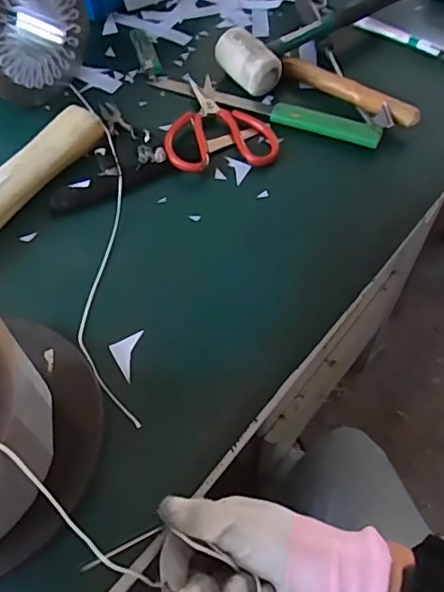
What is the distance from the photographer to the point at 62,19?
56.9cm

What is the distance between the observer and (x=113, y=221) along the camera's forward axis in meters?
0.494

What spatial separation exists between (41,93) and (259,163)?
0.257 metres

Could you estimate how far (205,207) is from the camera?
1.676 feet

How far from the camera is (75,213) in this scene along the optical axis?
498 mm

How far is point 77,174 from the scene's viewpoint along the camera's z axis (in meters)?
0.519

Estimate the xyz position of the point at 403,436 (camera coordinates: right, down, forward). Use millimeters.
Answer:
(374, 292, 1090)

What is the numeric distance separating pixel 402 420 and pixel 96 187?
33.71 inches

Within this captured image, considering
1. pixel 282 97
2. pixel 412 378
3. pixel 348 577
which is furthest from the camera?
pixel 412 378

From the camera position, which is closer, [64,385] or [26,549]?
[26,549]

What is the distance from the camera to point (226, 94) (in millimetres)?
595

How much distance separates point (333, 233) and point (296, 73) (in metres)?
0.215

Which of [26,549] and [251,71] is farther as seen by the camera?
[251,71]

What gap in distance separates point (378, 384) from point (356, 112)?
2.320 ft

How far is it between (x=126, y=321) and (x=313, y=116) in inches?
11.56

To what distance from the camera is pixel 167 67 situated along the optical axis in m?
0.624

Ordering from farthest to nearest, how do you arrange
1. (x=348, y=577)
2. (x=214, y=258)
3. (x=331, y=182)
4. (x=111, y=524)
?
1. (x=331, y=182)
2. (x=214, y=258)
3. (x=111, y=524)
4. (x=348, y=577)

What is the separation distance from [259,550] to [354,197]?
34.6cm

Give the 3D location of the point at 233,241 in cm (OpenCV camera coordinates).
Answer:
(1.1, -5.0, 49.5)

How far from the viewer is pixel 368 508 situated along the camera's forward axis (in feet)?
1.936

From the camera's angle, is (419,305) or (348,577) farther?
(419,305)

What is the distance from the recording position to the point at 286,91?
0.618 meters

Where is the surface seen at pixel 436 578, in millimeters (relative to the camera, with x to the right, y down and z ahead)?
(126, 166, 307)
